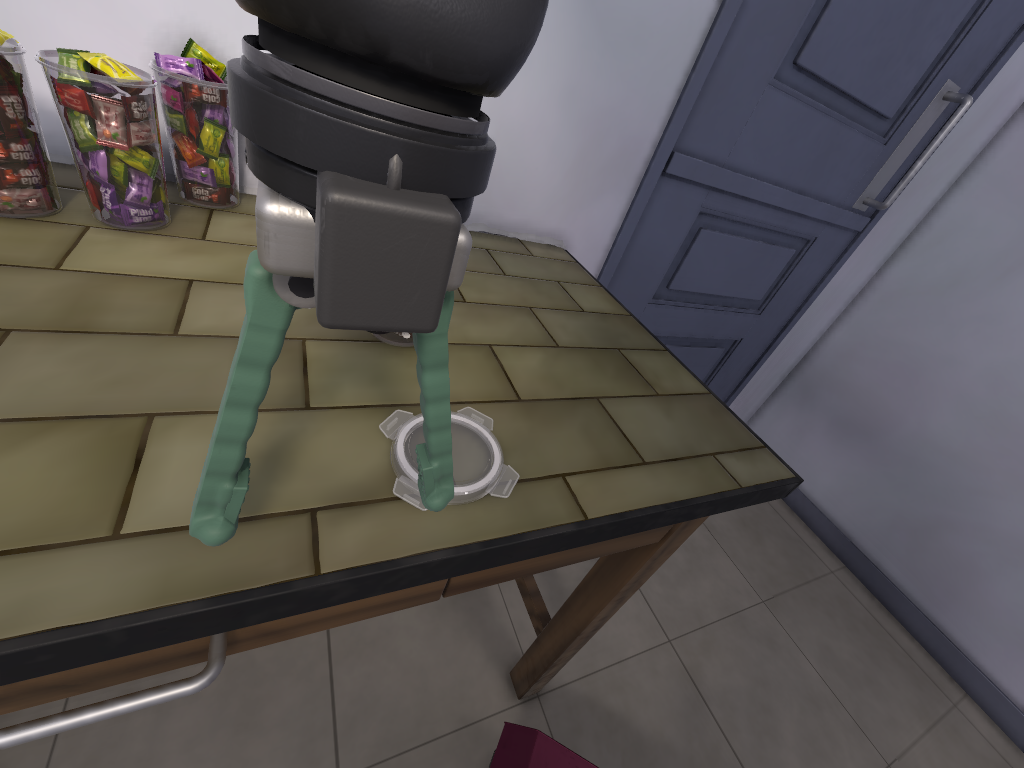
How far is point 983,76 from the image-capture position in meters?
1.02

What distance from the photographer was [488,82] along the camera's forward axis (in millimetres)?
101

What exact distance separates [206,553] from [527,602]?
0.76 metres

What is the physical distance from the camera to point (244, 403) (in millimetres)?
157

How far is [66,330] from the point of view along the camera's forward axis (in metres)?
0.34

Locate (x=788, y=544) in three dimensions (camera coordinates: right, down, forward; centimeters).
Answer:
(99.0, 57.5, 151.6)

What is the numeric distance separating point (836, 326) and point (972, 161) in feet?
1.83

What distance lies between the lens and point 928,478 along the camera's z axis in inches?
52.12

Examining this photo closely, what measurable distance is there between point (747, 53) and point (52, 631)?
1.13 m

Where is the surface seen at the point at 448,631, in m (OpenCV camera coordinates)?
(-0.144, 0.562, 0.960)

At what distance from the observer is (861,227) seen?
1.22 metres

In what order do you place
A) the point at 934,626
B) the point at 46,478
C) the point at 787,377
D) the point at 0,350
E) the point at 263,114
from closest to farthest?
the point at 263,114
the point at 46,478
the point at 0,350
the point at 934,626
the point at 787,377

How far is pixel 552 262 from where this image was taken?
0.80 m

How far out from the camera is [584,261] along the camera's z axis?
95.0 centimetres

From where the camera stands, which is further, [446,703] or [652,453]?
[446,703]

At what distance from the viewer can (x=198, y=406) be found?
31.7cm

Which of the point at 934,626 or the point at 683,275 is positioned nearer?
the point at 683,275

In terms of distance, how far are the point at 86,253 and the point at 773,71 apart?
3.650 ft

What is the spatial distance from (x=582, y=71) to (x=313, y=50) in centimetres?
76.5

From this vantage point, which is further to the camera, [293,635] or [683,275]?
[683,275]

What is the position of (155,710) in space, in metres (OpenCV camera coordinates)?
(-0.611, 0.560, 0.726)

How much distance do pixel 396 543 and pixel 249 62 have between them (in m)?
0.26

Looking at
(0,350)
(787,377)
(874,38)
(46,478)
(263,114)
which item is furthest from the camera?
(787,377)
